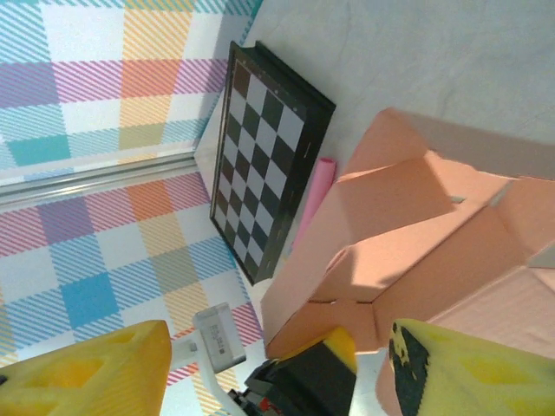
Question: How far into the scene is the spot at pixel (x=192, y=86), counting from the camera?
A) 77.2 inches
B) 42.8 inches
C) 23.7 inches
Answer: C

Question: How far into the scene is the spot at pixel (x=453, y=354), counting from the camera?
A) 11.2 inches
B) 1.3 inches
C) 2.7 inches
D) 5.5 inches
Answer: C

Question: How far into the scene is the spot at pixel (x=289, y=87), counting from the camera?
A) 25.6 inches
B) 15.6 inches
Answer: B

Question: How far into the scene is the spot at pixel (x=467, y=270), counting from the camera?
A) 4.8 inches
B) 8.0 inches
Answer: B

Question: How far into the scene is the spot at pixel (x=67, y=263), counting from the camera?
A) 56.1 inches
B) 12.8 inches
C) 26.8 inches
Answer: C

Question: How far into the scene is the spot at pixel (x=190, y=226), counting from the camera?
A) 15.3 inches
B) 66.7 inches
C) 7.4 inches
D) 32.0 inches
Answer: D

